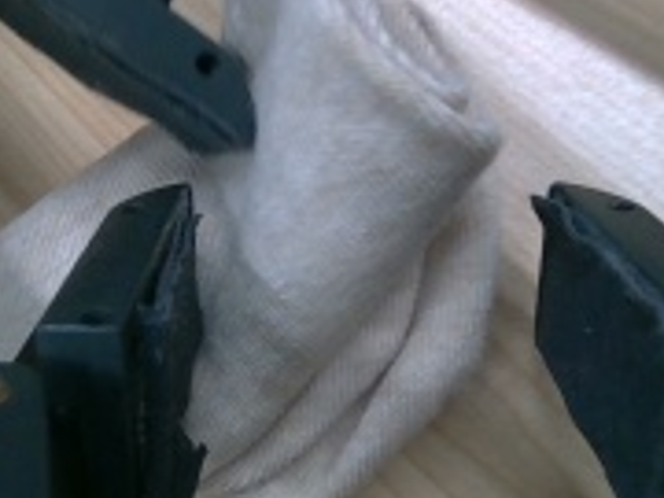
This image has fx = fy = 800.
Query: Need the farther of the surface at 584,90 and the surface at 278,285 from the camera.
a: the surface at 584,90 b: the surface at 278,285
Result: a
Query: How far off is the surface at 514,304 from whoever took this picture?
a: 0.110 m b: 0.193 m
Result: a
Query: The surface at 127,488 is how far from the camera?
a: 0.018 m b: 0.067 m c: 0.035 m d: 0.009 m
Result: b
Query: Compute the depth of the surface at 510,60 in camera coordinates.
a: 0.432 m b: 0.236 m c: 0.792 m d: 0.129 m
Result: d
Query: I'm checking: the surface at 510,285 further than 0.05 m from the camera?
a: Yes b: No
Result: a
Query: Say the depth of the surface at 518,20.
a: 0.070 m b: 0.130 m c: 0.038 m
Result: b
